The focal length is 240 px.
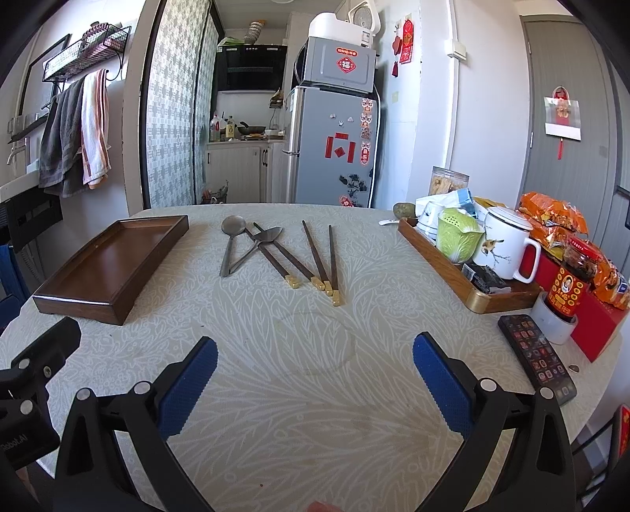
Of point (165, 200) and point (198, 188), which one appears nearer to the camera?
point (165, 200)

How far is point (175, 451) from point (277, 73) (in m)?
2.917

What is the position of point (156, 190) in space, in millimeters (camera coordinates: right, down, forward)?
(-837, -400, 1042)

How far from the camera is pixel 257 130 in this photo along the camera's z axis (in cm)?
217.4

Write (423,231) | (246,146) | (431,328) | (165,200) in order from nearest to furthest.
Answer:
(431,328)
(423,231)
(165,200)
(246,146)

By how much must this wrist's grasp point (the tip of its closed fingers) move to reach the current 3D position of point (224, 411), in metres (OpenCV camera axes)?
(-0.065, 0.068, 0.013)

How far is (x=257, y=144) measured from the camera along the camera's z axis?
6.774 feet

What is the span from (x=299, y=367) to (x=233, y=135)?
2466mm

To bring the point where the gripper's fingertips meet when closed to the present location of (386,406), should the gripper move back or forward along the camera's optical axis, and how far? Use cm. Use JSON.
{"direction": "forward", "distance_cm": 2.7}

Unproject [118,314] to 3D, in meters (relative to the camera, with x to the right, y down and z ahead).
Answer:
(-0.206, 0.052, 0.188)

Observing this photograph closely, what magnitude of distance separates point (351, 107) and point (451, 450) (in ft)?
3.803

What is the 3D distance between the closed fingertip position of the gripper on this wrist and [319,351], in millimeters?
85

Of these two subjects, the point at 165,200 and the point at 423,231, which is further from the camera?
the point at 165,200

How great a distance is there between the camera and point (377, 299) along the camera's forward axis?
0.278 m

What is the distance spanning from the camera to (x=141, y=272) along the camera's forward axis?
0.250 metres

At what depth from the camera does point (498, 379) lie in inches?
6.58

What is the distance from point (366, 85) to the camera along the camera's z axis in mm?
861

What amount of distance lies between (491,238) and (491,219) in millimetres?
30

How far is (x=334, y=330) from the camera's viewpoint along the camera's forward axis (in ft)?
0.753

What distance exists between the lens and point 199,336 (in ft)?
0.666

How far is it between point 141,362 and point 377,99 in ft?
4.057

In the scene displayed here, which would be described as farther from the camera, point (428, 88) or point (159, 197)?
point (159, 197)

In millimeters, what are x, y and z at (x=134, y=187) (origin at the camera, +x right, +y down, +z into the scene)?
(-721, -313, 736)

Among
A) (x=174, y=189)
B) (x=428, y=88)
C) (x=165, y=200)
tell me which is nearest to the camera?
(x=428, y=88)

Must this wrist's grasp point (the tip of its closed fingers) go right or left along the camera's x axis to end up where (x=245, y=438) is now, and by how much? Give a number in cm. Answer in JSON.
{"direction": "left", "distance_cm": 4.7}

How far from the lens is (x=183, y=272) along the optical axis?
0.296m

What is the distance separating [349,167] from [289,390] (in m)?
1.060
